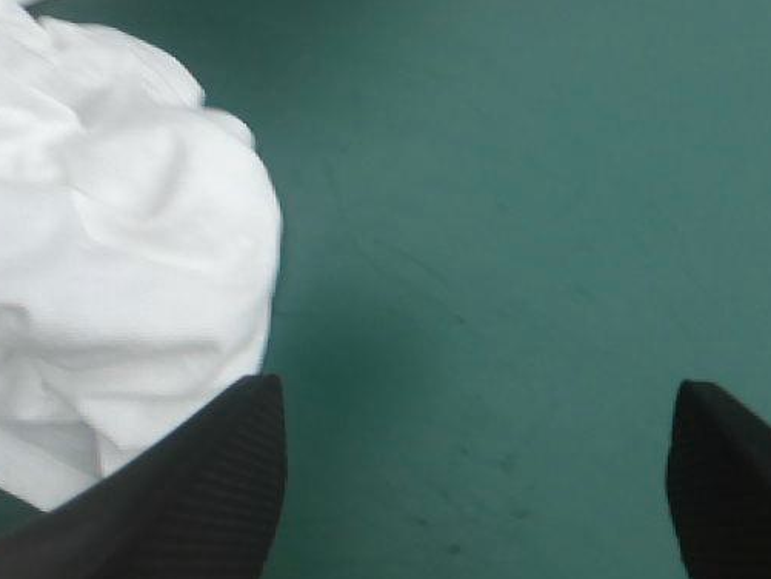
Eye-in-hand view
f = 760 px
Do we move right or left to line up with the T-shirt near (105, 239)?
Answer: left
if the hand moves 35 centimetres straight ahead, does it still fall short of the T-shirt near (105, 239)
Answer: no
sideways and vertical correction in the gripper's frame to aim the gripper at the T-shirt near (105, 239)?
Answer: 12.8 centimetres to the left, 2.3 centimetres down
